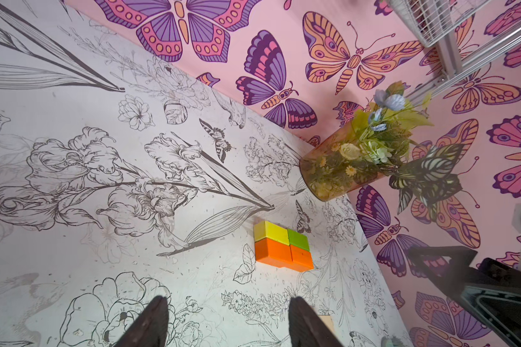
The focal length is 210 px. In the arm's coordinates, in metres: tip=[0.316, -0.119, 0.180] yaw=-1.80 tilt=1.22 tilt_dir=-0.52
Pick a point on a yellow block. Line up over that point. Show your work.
Yellow block: pixel (264, 230)
Going straight down, the gripper lands at: (119, 338)
Offset right in the image ≈ 0.183 m
Offset up in the image ≈ 0.149 m
Image right, in the arm's axes = (cos(yaw), sin(yaw)) = (cos(-1.80), sin(-1.80)) = (-0.227, -0.974)
Image up, in the arm's axes = (-sin(yaw), cos(yaw)) = (0.974, -0.227)
Move = offset right * image right + offset up * image up = 0.183 * (-0.227, -0.974) + 0.149 * (0.974, -0.227) = (0.104, -0.212) m
Target = tip + move = (0.316, -0.119) + (0.104, -0.212) = (0.420, -0.331) m
Distance to move = sqrt(0.104^2 + (-0.212)^2) = 0.236 m
Lined up already (within 0.02 m)? 0.236 >= 0.02, so no
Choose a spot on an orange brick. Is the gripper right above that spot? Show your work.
Orange brick: pixel (273, 253)
Going straight down, the gripper lands at: (119, 338)
Offset right in the image ≈ 0.196 m
Offset up in the image ≈ 0.114 m
Image right, in the arm's axes = (cos(yaw), sin(yaw)) = (cos(-1.80), sin(-1.80)) = (-0.227, -0.974)
Image up, in the arm's axes = (-sin(yaw), cos(yaw)) = (0.974, -0.227)
Move = offset right * image right + offset up * image up = 0.196 * (-0.227, -0.974) + 0.114 * (0.974, -0.227) = (0.067, -0.217) m
Target = tip + move = (0.316, -0.119) + (0.067, -0.217) = (0.383, -0.336) m
Distance to move = sqrt(0.067^2 + (-0.217)^2) = 0.227 m
Lined up (within 0.02 m)? 0.227 >= 0.02, so no
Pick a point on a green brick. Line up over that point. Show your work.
Green brick: pixel (298, 240)
Going straight down, the gripper lands at: (119, 338)
Offset right in the image ≈ 0.273 m
Offset up in the image ≈ 0.155 m
Image right, in the arm's axes = (cos(yaw), sin(yaw)) = (cos(-1.80), sin(-1.80)) = (-0.227, -0.974)
Image up, in the arm's axes = (-sin(yaw), cos(yaw)) = (0.974, -0.227)
Move = offset right * image right + offset up * image up = 0.273 * (-0.227, -0.974) + 0.155 * (0.974, -0.227) = (0.089, -0.301) m
Target = tip + move = (0.316, -0.119) + (0.089, -0.301) = (0.405, -0.420) m
Distance to move = sqrt(0.089^2 + (-0.301)^2) = 0.314 m
Lined up already (within 0.02 m)? 0.314 >= 0.02, so no
